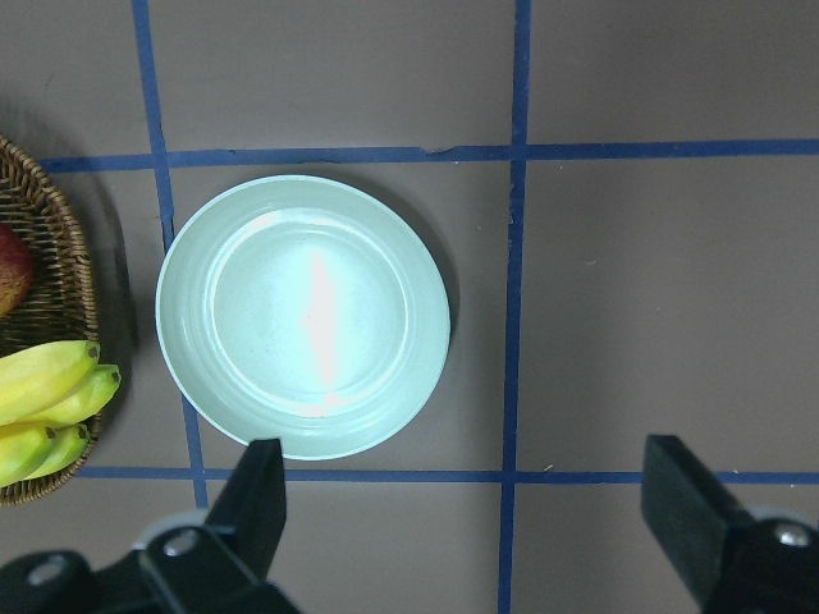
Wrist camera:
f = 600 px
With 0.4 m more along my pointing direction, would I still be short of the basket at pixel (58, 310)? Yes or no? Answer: No.
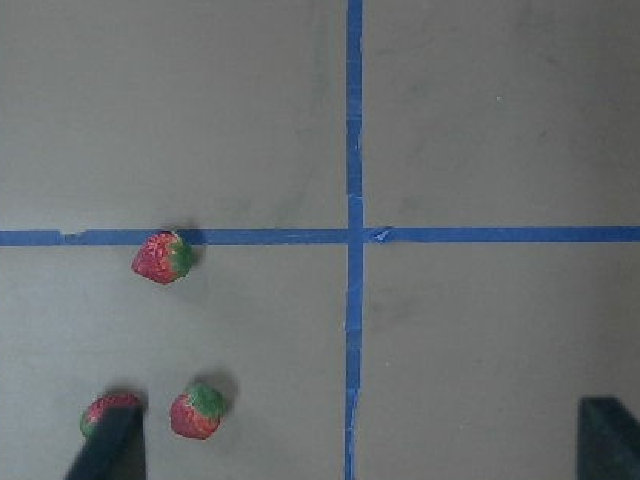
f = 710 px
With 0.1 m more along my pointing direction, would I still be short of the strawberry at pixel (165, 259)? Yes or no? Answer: Yes.
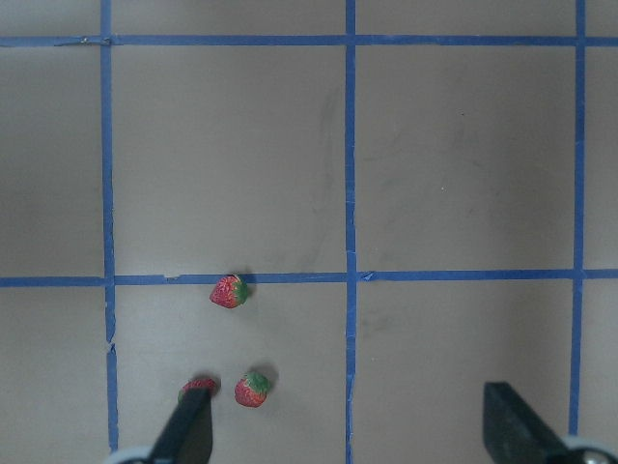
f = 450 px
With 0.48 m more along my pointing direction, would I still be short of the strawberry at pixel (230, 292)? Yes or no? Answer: No.
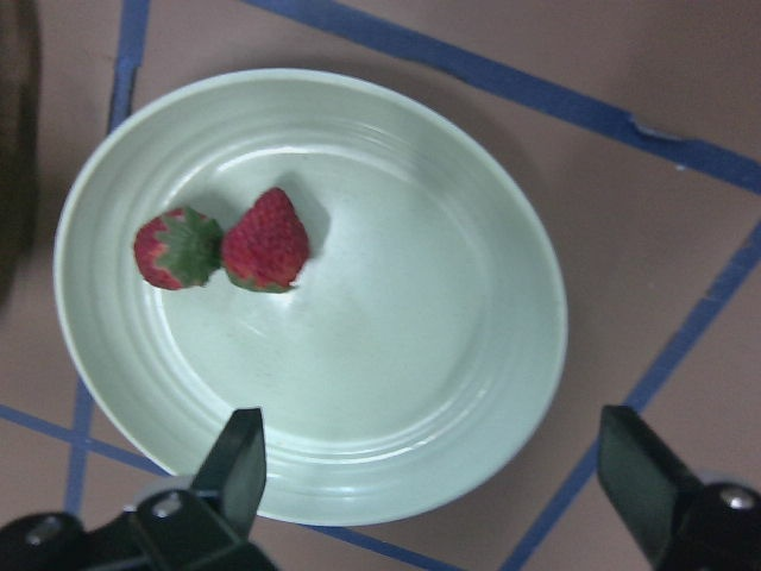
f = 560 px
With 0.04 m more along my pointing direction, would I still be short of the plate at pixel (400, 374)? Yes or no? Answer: Yes.
